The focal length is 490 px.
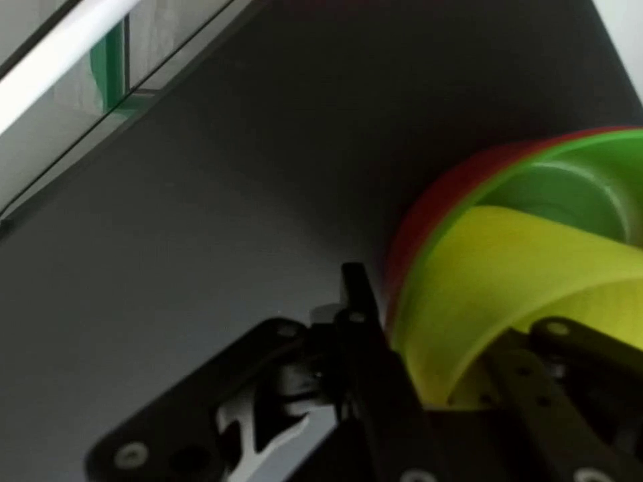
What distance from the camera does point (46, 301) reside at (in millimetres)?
179

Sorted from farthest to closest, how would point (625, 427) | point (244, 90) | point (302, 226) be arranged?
point (302, 226) > point (244, 90) > point (625, 427)

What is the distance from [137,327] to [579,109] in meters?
0.18

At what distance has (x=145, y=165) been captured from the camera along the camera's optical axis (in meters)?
0.17

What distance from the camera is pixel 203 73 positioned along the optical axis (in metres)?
0.16

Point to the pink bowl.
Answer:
(455, 189)

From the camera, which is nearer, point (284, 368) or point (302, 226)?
point (284, 368)

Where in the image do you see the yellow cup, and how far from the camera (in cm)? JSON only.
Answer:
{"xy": [508, 258], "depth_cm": 14.0}

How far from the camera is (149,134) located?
0.16m

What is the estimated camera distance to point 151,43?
0.34 metres

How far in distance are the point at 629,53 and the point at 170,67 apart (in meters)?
0.35

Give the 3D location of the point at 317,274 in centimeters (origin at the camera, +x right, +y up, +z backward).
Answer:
(-0.2, -1.3, -19.1)

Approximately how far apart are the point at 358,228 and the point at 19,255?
124 mm

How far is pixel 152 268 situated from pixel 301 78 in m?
0.09

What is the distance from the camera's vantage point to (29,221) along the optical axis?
16.8 cm

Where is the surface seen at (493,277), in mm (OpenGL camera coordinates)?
(47, -10, -135)

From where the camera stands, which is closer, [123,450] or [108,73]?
[123,450]

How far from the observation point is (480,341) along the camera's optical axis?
0.12 meters

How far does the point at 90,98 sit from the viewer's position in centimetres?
34.7

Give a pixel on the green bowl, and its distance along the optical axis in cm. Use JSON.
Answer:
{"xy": [575, 200], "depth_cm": 19.5}
